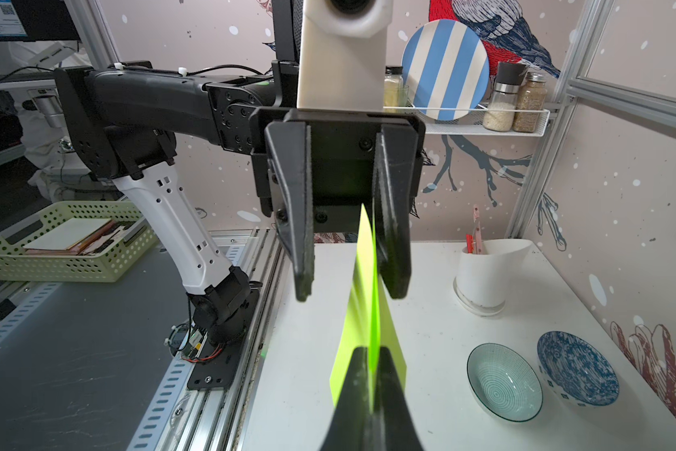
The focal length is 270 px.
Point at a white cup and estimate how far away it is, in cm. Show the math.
Pixel: (485, 271)
Edge pixels: (469, 310), (501, 239)
Span in pixels = √((501 - 469)² + (310 - 239)²) = 78 px
Physical span ≈ 16.4 cm
Distance from the camera = focal length × physical span / span in pixels = 270 × 16.4 / 78 = 56.8 cm
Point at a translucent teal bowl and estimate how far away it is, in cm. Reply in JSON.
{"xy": [501, 375], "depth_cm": 46.9}
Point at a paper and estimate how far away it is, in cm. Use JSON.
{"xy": [369, 330], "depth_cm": 8.7}
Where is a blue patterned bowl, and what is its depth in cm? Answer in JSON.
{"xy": [579, 375], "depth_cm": 48.8}
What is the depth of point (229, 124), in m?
0.255
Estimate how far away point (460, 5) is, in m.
0.583
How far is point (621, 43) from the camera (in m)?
0.553
